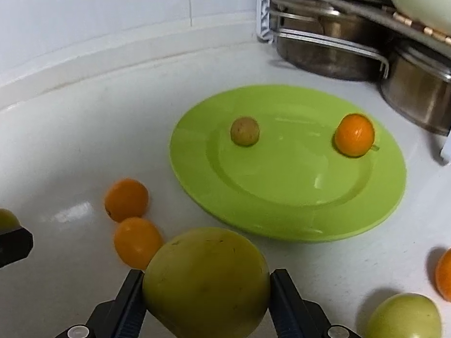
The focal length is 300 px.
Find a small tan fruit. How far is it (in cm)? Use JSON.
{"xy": [245, 130], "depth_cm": 26.6}
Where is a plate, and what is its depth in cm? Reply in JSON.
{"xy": [288, 187], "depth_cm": 23.9}
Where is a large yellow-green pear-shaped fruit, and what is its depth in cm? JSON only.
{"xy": [207, 287], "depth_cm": 9.4}
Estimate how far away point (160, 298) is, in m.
0.10
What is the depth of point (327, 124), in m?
0.30
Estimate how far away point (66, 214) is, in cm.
23.7
